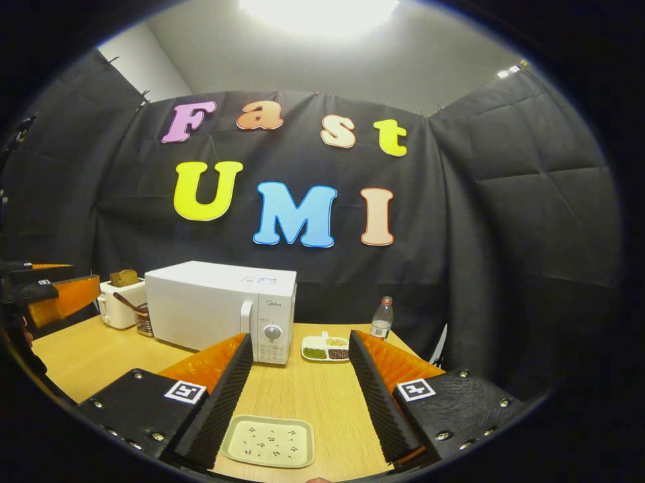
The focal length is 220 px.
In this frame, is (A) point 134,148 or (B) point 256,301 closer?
(B) point 256,301

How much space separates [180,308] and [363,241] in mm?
749

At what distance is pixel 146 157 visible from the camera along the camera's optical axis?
74.8 cm

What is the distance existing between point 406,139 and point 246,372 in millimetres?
1188

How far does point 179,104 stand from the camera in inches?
30.73

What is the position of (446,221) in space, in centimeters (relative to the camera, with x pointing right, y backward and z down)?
(59.7, -90.3, -10.9)

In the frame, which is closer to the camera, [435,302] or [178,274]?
[178,274]

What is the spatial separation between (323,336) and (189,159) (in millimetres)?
1050

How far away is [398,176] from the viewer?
0.934 m

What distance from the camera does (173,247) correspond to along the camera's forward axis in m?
0.798

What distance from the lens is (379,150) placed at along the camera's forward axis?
92.3cm

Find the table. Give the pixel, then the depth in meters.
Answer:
[305,396], 0.362 meters

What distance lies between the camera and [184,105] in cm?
78.7

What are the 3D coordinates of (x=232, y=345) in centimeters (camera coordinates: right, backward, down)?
(-5.7, -11.4, 7.7)

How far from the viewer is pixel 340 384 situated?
0.420 metres

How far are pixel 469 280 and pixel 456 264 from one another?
0.340 feet

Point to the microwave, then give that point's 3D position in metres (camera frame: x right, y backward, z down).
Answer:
(221,308), at (-0.238, -0.445, 0.183)

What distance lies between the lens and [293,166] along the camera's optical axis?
2.882 ft

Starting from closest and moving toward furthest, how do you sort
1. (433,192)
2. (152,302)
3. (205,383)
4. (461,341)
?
(205,383), (152,302), (461,341), (433,192)
